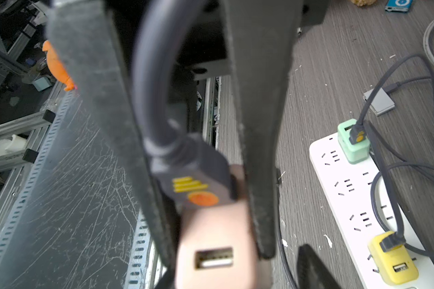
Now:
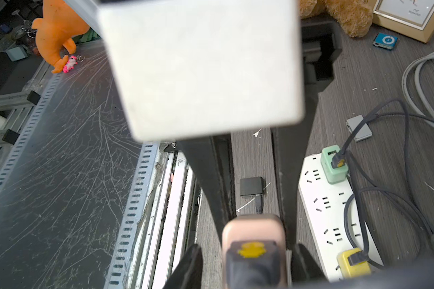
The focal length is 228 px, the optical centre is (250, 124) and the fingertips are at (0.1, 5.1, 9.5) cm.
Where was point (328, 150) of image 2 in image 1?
[345, 126]
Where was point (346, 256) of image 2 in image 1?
[377, 242]
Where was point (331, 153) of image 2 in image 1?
[348, 128]
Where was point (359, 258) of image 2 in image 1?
[393, 241]
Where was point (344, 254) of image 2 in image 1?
[375, 240]
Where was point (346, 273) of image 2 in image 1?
[380, 262]
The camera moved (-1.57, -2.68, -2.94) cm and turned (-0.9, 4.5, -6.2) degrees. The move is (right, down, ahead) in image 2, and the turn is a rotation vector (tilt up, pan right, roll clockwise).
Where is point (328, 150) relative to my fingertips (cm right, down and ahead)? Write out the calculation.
Same point in image 1: (345, 126)
Lens distortion: small, but non-square pixels can throw off triangulation
Estimated depth ≈ 33.4 cm
Right of the camera ≈ 11.5 cm
Down from the camera ≈ 3.6 cm
Offset = (right, down, depth) − fingertips = (11.5, 3.6, 33.4) − (0.1, 5.1, 9.5) = (11.4, -1.5, 23.9) cm
Between the fingers? no
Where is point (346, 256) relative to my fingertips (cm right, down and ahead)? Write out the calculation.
Same point in image 1: (377, 242)
Lens distortion: small, but non-square pixels can throw off triangulation
Estimated depth ≈ 26.7 cm
Right of the camera ≈ 11.3 cm
Down from the camera ≈ 14.5 cm
Offset = (right, down, depth) − fingertips = (11.3, 14.5, 26.7) − (0.1, 5.1, 9.5) = (11.2, 9.4, 17.2) cm
Between the fingers? no
